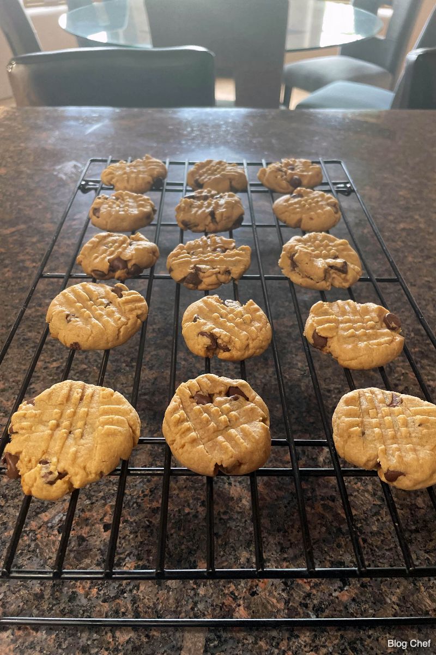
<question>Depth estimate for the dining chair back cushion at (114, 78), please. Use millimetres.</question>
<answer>Around 1228 millimetres</answer>
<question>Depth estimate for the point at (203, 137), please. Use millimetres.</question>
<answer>Around 1132 millimetres</answer>
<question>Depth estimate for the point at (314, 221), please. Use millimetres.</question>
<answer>Around 848 millimetres</answer>
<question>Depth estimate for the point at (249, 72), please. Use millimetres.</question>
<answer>Around 1583 millimetres</answer>
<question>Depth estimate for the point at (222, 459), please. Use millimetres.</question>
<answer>Around 563 millimetres</answer>
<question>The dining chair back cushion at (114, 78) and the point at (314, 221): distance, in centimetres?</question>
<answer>Around 65.4 centimetres</answer>
